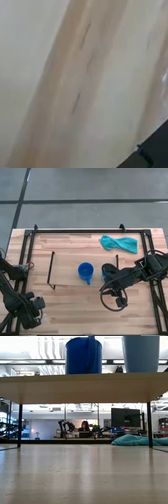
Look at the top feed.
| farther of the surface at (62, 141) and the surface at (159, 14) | The surface at (62, 141). |
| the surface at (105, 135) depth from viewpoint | 228 millimeters. |
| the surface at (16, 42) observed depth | 213 millimeters. |
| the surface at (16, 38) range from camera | 213 millimeters. |
